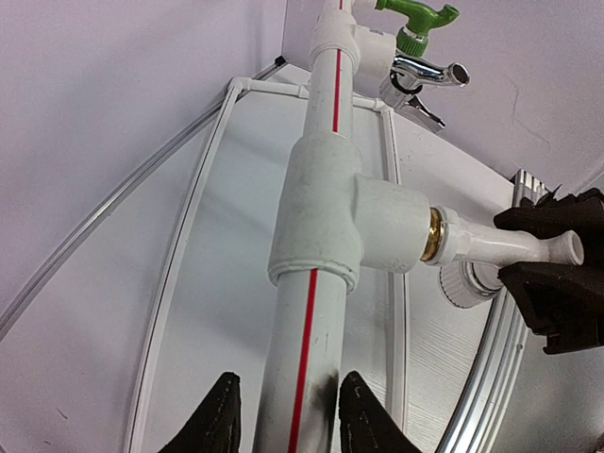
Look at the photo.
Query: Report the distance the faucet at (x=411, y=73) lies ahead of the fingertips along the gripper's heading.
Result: 18.5 cm along the approach axis.
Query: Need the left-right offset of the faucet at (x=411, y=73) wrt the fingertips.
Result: Roughly 9.0 cm right.
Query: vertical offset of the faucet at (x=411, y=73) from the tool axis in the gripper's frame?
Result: You'd move 9.6 cm up.
